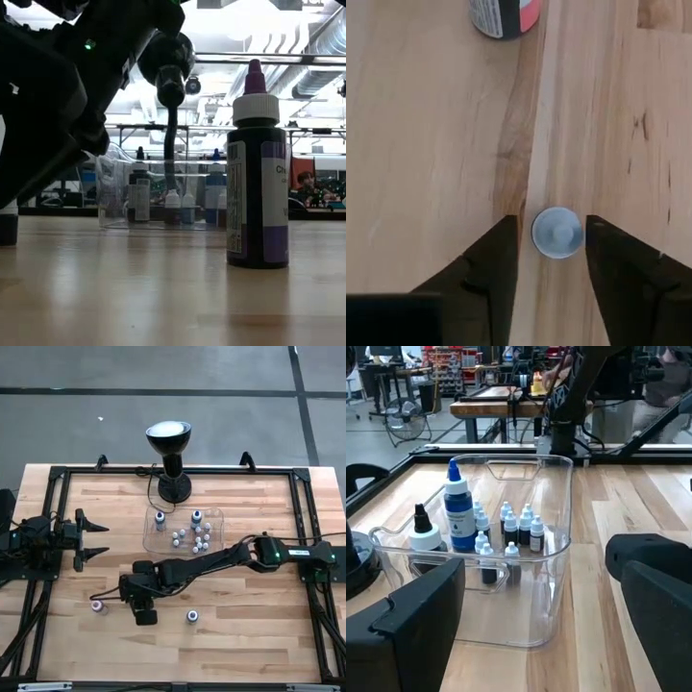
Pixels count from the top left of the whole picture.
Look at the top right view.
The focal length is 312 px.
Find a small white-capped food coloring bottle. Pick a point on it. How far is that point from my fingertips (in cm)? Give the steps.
Where the fingertips would meet: at (554, 226), depth ≈ 10.9 cm
Small white-capped food coloring bottle: at (555, 231), depth ≈ 10.3 cm
Forward = object depth - fingertip depth = 10.3 - 10.9 = -0.6 cm
Right of the fingertips ≈ 0.0 cm
Down from the fingertips ≈ 0.1 cm
Total distance = √(forward² + right² + down²) = √((-0.6)² + 0.0² + 0.1²) = 0.6 cm
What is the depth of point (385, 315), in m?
0.035
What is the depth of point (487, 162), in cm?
14.2
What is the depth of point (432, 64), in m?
0.149
